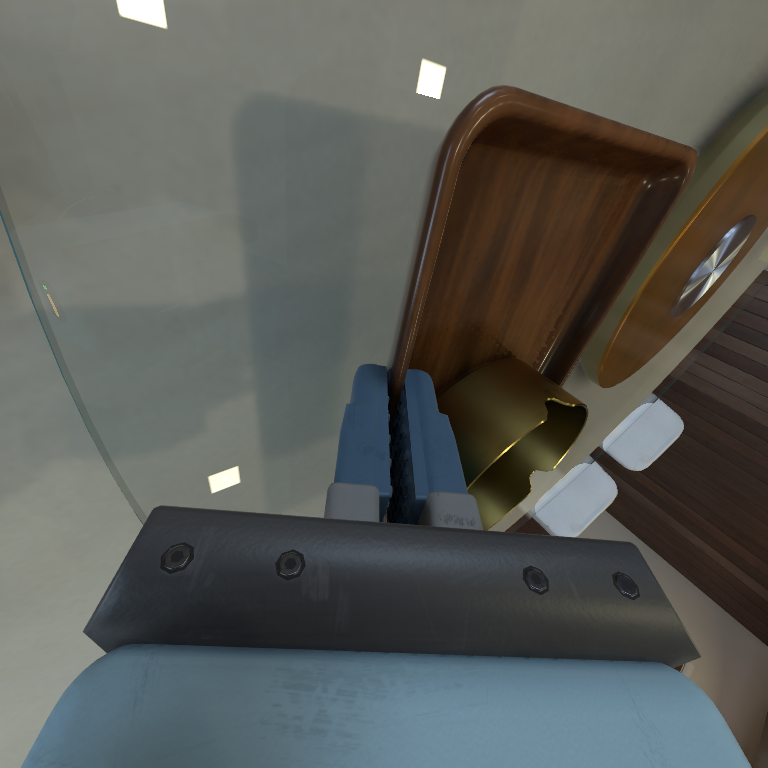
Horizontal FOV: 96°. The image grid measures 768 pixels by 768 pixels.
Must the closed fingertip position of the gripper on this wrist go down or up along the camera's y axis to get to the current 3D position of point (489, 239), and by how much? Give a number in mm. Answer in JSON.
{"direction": "up", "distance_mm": 55}

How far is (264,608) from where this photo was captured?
2.02 inches

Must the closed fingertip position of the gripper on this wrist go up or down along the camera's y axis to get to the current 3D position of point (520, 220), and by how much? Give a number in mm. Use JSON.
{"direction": "up", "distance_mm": 62}

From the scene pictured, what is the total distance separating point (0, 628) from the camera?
205mm

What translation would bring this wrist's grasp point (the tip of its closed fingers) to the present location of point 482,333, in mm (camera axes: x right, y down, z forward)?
(40, -29, 10)

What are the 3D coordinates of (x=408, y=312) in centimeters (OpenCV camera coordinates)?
(0.7, -2.0, 9.4)

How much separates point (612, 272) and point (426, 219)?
0.418ft

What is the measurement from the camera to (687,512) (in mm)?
3193

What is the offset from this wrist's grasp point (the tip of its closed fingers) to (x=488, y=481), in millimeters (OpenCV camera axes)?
(65, 53, 85)

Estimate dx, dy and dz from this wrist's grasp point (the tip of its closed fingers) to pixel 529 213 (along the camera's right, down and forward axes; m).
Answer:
(0.047, -0.065, -0.018)

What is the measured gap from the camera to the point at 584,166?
0.369 ft

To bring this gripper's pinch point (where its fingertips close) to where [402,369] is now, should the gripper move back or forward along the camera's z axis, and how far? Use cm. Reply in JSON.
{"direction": "back", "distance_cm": 2.6}

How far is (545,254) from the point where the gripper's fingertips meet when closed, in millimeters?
85

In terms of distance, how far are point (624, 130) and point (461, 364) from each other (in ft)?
0.287

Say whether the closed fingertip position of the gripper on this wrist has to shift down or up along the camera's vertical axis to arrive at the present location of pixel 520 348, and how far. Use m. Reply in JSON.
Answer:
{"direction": "up", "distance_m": 0.026}

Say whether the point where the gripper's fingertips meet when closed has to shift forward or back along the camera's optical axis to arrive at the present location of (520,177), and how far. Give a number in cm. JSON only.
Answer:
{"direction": "back", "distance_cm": 3.0}

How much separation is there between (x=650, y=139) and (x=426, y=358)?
9.6 cm

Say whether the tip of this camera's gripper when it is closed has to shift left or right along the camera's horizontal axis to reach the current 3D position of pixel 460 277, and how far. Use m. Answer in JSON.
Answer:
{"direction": "right", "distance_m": 0.024}

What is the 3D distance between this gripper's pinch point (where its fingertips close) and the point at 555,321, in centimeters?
10.3

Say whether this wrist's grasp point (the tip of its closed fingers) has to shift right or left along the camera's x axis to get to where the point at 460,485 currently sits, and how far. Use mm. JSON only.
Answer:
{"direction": "right", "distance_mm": 18}
